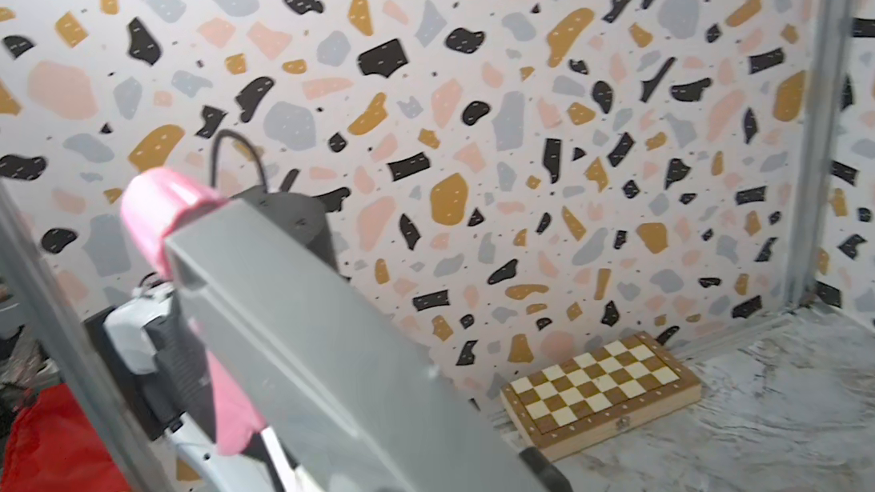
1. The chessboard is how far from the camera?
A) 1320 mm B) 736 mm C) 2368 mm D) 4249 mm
B) 736 mm
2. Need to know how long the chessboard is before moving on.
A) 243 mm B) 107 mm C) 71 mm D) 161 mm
A) 243 mm
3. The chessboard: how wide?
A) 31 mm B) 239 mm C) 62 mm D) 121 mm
D) 121 mm
